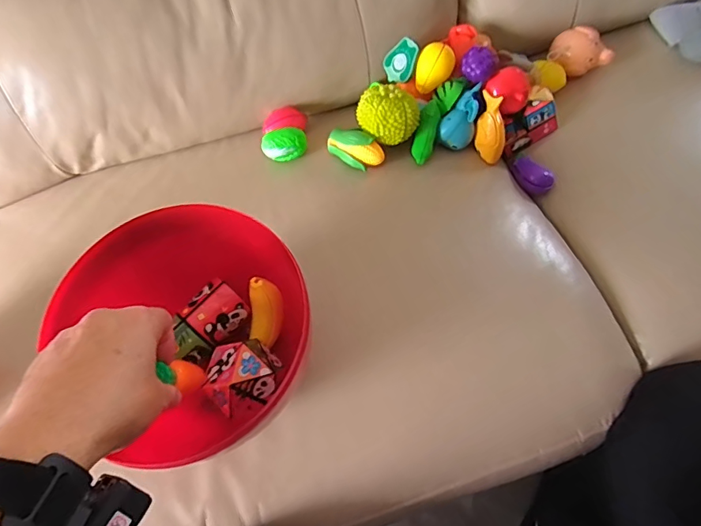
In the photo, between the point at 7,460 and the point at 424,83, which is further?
the point at 424,83

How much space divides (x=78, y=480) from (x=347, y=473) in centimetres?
27.7

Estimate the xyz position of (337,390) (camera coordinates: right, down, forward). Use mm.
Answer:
(-14, 134, 471)

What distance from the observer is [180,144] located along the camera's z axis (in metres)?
0.632

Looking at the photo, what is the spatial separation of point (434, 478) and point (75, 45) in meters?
0.627

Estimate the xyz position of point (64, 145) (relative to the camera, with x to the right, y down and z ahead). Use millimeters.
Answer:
(-376, -155, 589)

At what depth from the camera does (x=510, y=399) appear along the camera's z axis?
1.596 feet

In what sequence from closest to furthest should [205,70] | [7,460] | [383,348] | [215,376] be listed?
[7,460] → [215,376] → [383,348] → [205,70]

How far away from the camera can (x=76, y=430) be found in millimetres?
231

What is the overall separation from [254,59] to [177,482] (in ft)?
1.623

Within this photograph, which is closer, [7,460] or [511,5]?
[7,460]

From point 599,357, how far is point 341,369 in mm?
286

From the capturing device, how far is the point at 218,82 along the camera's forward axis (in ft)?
1.892

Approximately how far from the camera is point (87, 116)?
0.565 metres

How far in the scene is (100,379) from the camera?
25.9 centimetres

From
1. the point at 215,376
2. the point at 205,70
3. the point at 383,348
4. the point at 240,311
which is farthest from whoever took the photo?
the point at 205,70

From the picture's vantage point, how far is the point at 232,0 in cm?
54.6

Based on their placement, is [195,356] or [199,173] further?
[199,173]

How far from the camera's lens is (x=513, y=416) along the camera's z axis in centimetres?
48.0

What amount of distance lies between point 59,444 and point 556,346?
467mm

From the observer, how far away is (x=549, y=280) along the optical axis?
0.530 m

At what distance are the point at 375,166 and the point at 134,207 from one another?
13.14 inches

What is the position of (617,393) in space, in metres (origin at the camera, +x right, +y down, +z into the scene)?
(0.289, 0.141, 0.484)
